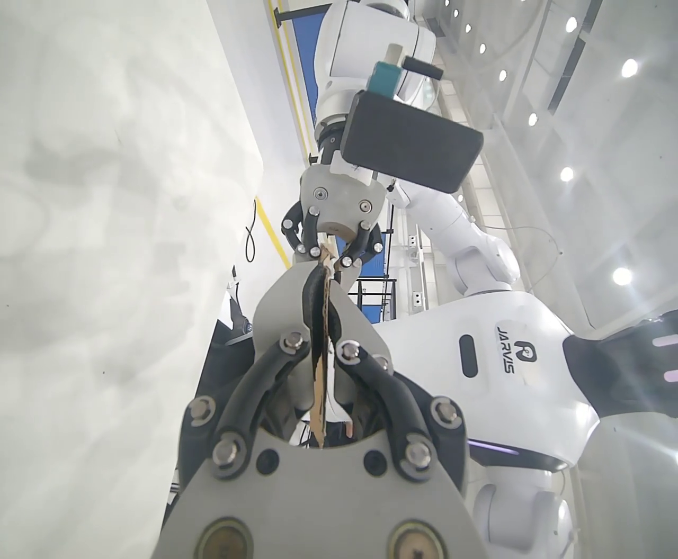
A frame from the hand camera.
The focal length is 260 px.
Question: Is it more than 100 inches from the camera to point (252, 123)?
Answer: No.

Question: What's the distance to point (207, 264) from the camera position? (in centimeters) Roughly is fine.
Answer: The camera is 45 centimeters from point (207, 264).

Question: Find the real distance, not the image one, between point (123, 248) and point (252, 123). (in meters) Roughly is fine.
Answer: Estimated: 1.95 meters.

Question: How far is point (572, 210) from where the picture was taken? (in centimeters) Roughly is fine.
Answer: Roughly 352 centimeters.

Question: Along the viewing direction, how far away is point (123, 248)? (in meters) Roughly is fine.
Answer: 0.29 meters.

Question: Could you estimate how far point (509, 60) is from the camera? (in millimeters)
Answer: Around 4168 millimeters.

